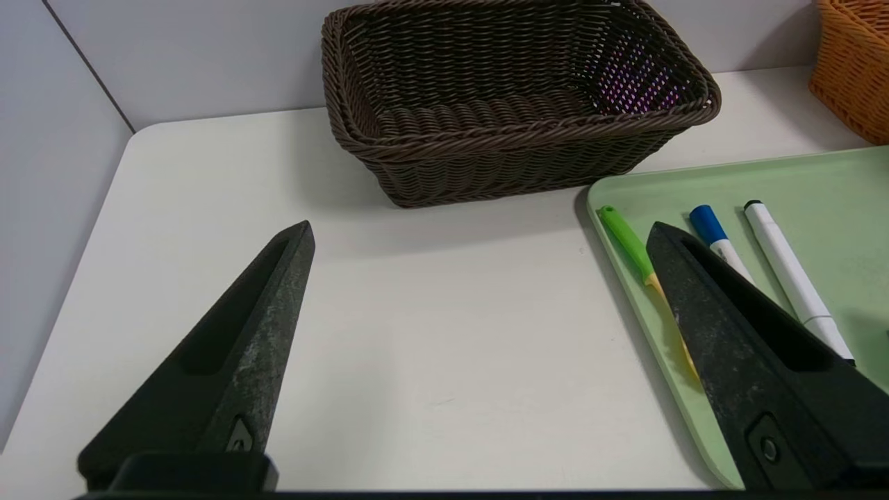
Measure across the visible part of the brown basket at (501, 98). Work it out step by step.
True span ≈ 29.4 cm
Opposite edges: (328, 112), (705, 69)
Span in the image = √((705 − 328)² + (112 − 69)²) = 379 px
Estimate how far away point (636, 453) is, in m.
0.279
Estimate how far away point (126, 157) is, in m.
0.446
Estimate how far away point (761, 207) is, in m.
0.374
